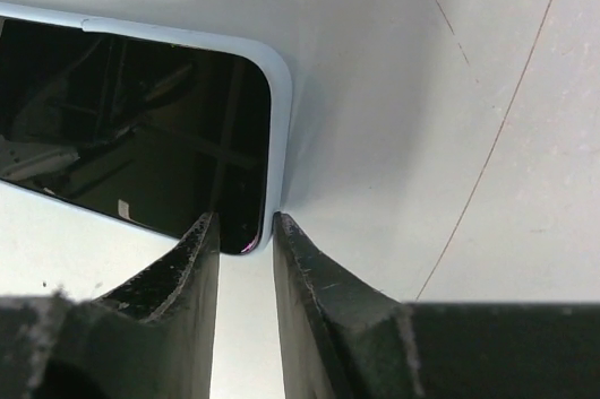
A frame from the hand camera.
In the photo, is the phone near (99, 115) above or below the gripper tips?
above
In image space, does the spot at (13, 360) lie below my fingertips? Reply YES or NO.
YES
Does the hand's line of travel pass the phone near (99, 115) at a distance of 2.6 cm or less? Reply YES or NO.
NO
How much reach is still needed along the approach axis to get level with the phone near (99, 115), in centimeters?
3.8
